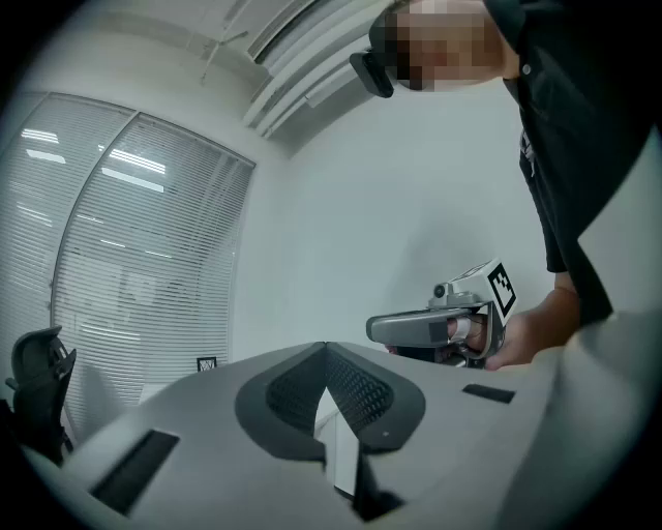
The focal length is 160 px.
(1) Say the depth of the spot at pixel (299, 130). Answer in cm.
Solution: Roughly 155.0 centimeters
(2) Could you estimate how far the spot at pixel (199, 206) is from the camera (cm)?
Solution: Roughly 83.0 centimeters
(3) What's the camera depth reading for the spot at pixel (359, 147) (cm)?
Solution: Roughly 87.8 centimeters
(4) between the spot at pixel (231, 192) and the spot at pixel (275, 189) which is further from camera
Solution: The spot at pixel (275, 189)
